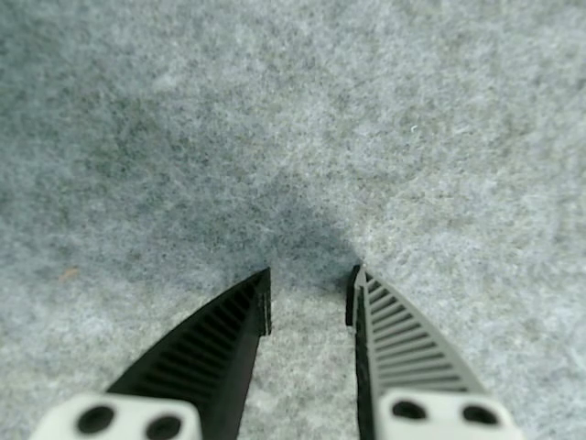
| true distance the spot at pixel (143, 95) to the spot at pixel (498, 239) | 10.6 centimetres |
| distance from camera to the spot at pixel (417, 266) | 12.1 centimetres |
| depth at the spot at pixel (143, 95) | 10.6 centimetres |
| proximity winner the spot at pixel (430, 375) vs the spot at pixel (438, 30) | the spot at pixel (430, 375) |
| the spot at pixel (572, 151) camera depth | 11.5 centimetres |
